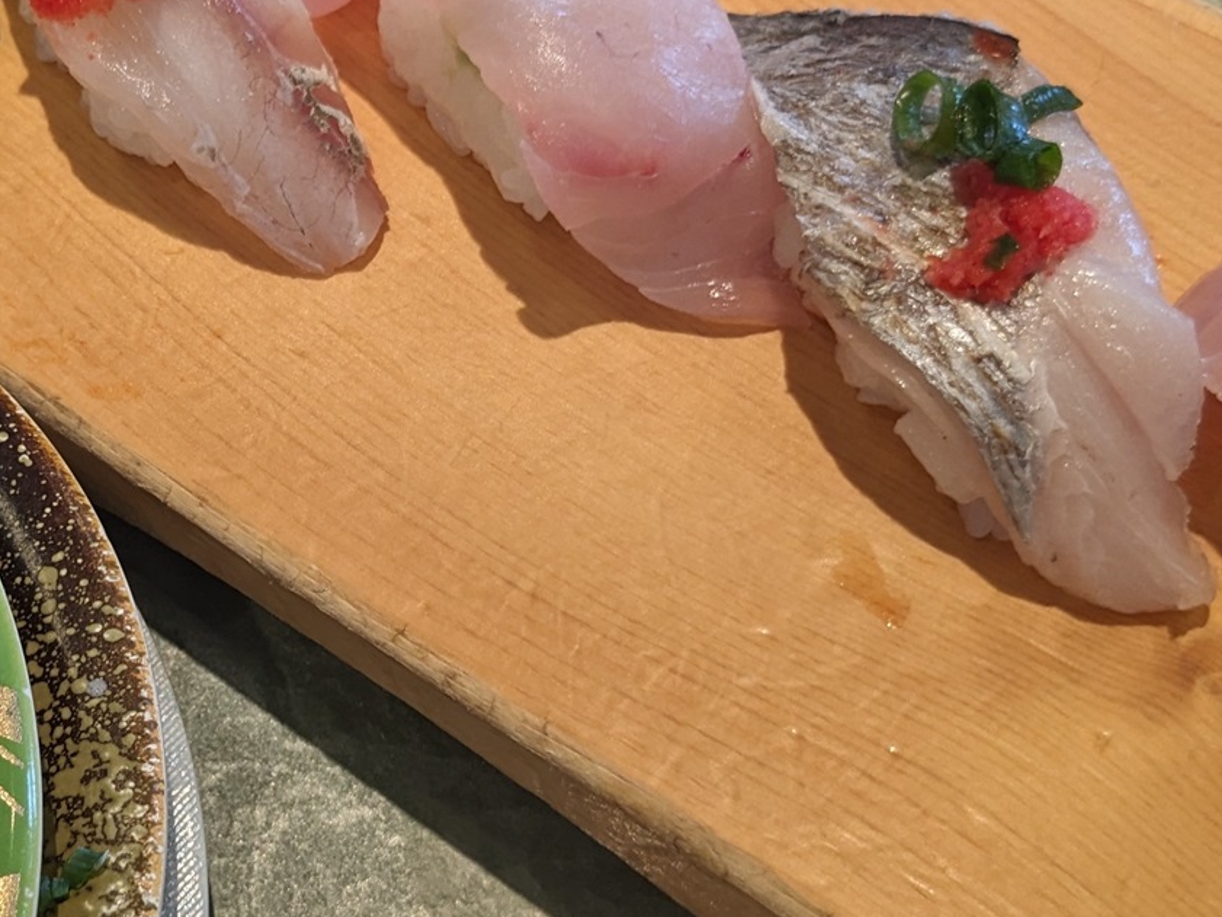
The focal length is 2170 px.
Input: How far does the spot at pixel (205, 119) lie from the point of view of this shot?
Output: 28.2cm
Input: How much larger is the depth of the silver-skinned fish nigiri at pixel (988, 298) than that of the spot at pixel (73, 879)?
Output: 4.5cm
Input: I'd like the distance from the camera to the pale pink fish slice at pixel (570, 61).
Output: 27.5cm
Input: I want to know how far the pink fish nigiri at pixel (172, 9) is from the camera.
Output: 28.5cm
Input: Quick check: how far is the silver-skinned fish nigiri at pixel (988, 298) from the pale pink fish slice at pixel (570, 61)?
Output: 5.9cm
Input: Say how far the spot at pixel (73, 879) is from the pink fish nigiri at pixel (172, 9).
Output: 12.1cm
